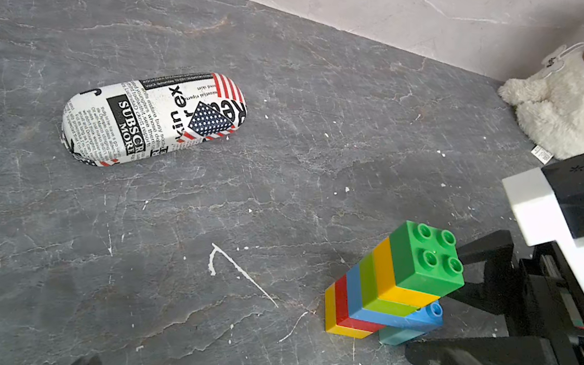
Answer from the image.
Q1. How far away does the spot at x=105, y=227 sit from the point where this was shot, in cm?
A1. 25.4

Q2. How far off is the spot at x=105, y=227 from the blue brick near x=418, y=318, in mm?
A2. 235

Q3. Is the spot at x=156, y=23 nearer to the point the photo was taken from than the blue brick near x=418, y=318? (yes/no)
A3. no

